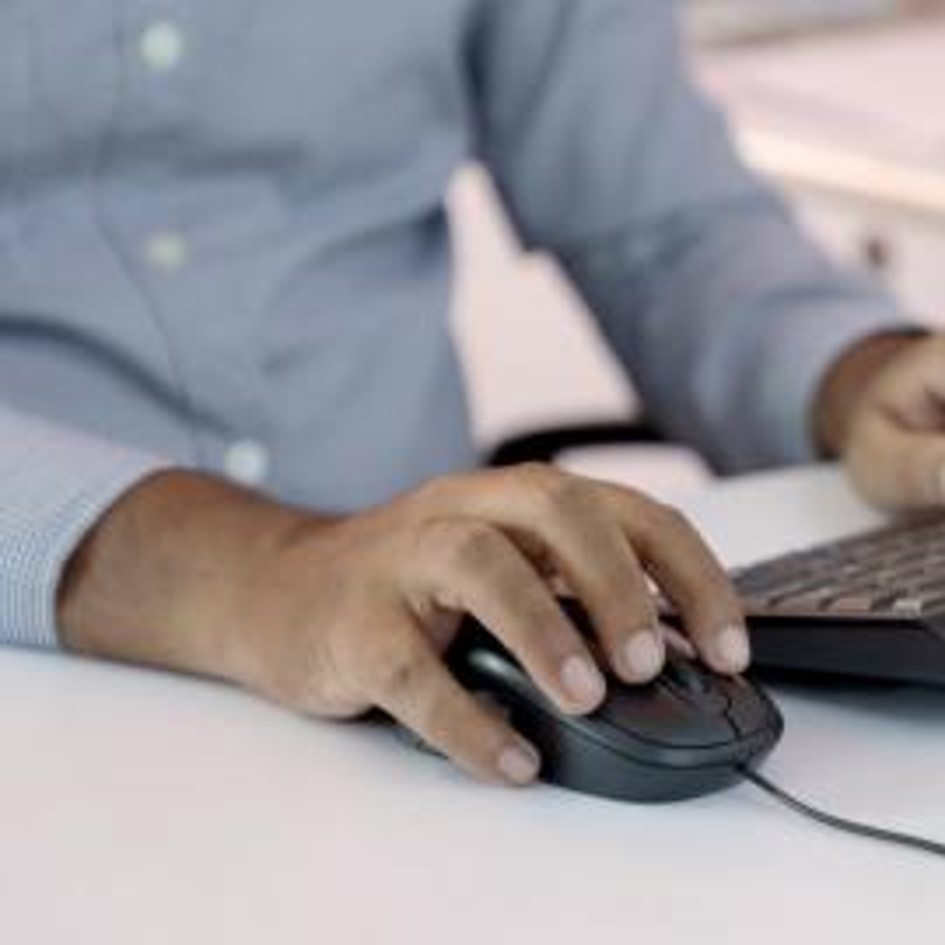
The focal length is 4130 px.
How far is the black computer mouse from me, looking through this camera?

106.6 centimeters.

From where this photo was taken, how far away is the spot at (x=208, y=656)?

115.1 centimeters.

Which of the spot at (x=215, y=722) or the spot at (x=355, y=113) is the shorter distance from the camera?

The spot at (x=215, y=722).

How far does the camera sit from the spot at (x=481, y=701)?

108.5 centimeters.

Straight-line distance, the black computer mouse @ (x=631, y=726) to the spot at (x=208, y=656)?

14.9 centimeters.

